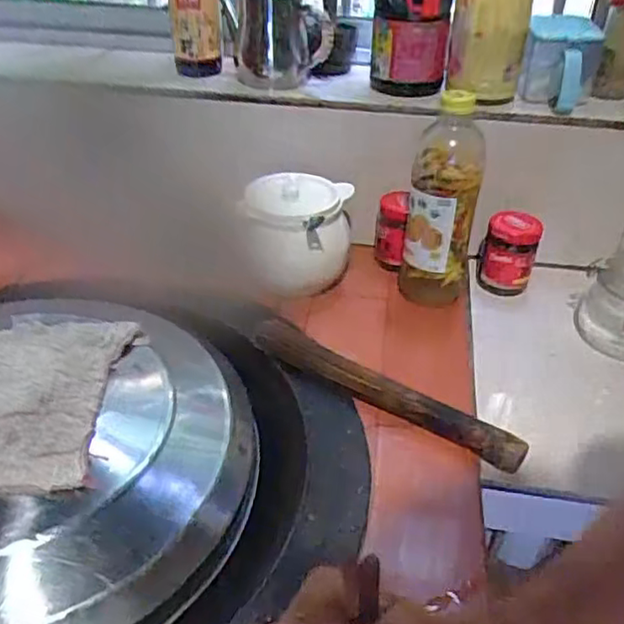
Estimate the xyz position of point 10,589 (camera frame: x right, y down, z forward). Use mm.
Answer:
(-223, 205, 466)

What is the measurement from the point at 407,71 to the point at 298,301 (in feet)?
1.173

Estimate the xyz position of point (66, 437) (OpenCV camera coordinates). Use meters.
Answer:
(-0.207, 0.106, 0.529)

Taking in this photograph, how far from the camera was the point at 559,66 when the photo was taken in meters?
0.822

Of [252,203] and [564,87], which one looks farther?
[564,87]

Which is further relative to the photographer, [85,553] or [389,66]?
[389,66]

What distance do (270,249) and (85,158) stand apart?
391mm

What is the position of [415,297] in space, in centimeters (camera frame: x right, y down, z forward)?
(13.5, -1.9, 81.8)

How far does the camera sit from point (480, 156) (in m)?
0.716

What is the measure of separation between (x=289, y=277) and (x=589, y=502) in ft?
1.406

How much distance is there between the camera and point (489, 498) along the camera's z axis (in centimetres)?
61.4

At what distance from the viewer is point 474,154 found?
2.342ft

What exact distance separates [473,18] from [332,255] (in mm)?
332

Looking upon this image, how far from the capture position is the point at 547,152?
843 millimetres

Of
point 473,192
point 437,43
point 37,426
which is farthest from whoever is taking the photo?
point 437,43

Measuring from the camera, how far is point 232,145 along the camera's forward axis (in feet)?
3.008

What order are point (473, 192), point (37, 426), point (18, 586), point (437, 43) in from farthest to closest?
1. point (437, 43)
2. point (473, 192)
3. point (37, 426)
4. point (18, 586)

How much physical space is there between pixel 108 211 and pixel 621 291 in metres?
0.786

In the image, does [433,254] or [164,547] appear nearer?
[164,547]

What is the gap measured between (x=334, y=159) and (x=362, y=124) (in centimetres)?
8.6

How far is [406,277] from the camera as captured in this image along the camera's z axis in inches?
31.42

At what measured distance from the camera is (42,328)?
2.073 ft

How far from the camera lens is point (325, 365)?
68.0 cm
